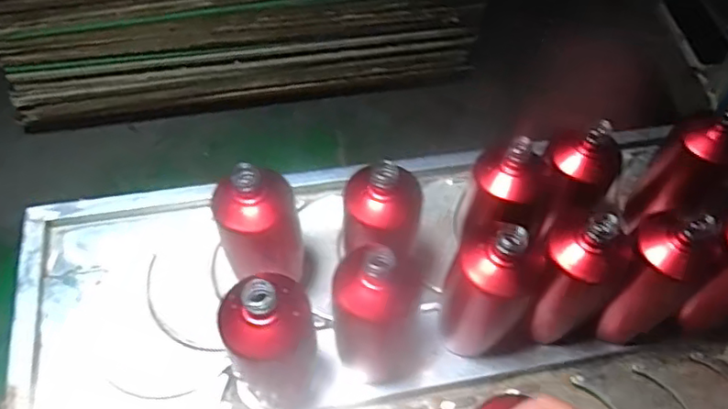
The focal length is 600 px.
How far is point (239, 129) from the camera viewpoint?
174.3 centimetres

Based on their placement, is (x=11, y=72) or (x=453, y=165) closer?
(x=453, y=165)

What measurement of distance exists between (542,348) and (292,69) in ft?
3.805

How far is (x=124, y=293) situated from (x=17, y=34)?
37.98 inches

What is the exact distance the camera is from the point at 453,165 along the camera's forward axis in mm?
803

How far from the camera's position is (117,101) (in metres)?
1.606

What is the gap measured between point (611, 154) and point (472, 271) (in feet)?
0.686

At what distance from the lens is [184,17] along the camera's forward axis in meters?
1.451

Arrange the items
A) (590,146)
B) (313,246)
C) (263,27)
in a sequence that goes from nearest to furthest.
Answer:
(590,146)
(313,246)
(263,27)

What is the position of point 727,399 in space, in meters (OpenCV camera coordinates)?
(0.407, 0.218, 0.651)

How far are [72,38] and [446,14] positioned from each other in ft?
2.984

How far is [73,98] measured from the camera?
1.556m

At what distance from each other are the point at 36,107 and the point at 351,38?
0.823 m

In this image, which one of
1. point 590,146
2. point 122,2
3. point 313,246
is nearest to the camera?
point 590,146

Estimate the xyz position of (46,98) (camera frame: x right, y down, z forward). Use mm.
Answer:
(-799, -265, 1541)

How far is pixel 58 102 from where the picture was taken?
5.104ft

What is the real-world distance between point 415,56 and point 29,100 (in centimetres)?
100.1

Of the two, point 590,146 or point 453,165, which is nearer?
point 590,146

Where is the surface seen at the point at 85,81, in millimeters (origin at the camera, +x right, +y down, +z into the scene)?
(-697, -308, 1533)

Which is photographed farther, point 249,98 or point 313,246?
point 249,98

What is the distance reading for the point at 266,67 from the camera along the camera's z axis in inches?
63.17

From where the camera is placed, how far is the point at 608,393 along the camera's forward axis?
0.648 meters

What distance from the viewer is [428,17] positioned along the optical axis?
61.64 inches
